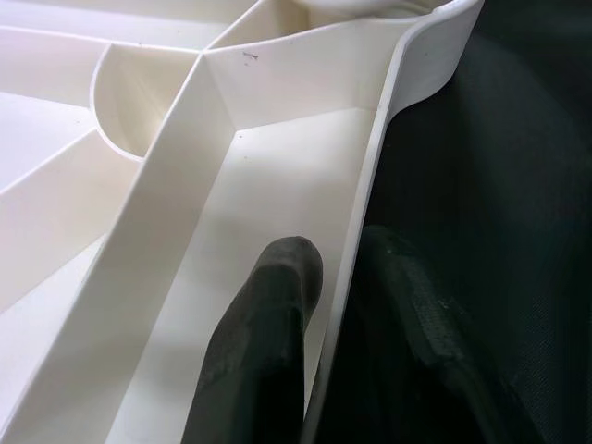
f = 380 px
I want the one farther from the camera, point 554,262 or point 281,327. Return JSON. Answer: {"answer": "point 554,262"}
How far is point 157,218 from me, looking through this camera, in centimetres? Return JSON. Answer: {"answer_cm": 12.3}
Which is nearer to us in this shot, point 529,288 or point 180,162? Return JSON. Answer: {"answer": "point 529,288"}
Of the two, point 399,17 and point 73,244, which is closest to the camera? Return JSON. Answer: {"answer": "point 399,17"}
